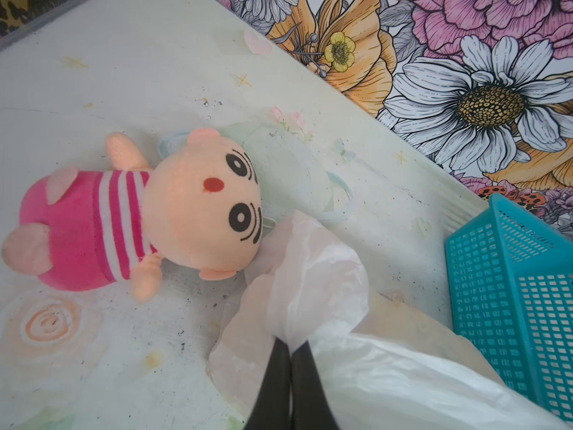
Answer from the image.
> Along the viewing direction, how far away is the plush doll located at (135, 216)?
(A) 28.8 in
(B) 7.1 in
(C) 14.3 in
B
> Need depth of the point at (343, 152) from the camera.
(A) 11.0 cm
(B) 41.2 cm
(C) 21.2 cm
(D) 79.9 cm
B
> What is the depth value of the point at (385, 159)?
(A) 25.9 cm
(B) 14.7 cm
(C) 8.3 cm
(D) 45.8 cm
D
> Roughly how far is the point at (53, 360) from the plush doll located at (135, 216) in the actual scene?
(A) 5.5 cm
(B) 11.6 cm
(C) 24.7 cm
B
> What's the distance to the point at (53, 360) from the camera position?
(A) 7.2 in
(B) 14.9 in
A
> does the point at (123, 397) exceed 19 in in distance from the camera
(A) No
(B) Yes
A
